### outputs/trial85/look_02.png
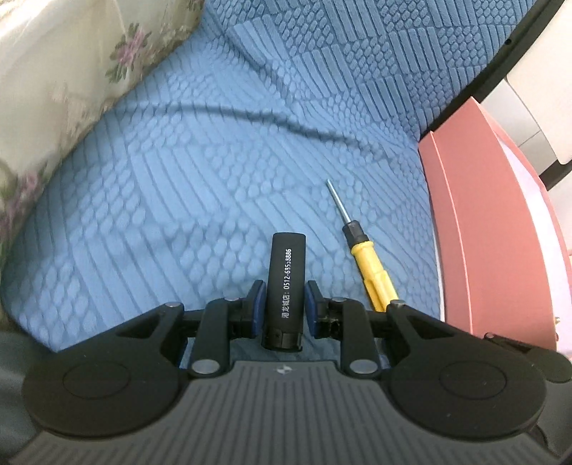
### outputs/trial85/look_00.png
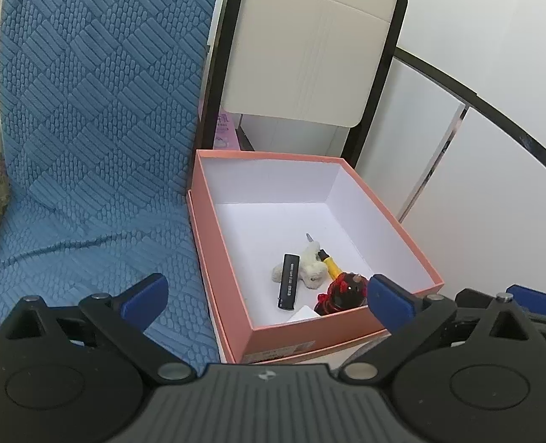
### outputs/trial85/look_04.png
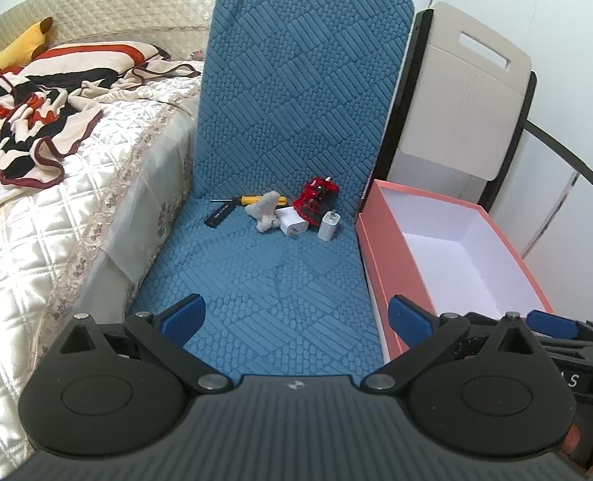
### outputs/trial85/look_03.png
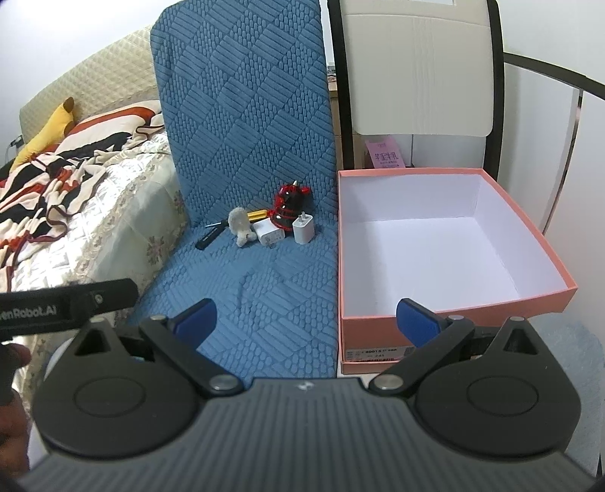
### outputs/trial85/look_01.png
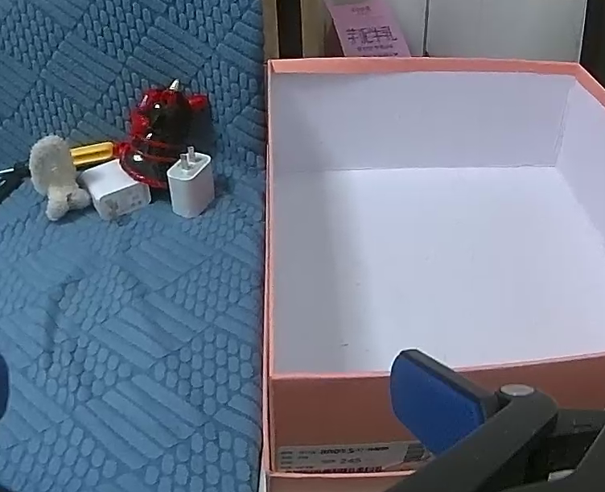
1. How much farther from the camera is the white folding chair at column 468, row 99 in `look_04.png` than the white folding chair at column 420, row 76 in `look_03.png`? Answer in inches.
2.8 inches.
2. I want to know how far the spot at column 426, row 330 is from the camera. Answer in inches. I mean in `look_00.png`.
3.0 inches.
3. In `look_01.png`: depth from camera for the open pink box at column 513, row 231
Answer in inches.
19.6 inches.
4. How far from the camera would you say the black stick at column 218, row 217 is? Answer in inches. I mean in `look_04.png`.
22.2 inches.
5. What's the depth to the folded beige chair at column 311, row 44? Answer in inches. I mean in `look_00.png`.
19.3 inches.
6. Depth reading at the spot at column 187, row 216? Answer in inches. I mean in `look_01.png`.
19.7 inches.
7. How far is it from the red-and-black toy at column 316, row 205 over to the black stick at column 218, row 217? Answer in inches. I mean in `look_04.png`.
7.9 inches.
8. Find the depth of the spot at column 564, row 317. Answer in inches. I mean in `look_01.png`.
17.2 inches.
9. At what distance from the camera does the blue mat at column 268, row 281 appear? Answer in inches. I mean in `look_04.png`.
18.7 inches.
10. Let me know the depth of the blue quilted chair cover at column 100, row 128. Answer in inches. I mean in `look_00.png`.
18.0 inches.
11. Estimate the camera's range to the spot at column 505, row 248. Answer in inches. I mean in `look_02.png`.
7.7 inches.
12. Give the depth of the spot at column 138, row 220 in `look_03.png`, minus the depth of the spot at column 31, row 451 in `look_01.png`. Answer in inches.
3.9 inches.
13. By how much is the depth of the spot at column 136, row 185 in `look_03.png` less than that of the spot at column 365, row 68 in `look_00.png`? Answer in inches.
3.3 inches.
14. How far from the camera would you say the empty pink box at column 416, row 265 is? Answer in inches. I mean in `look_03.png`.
17.8 inches.
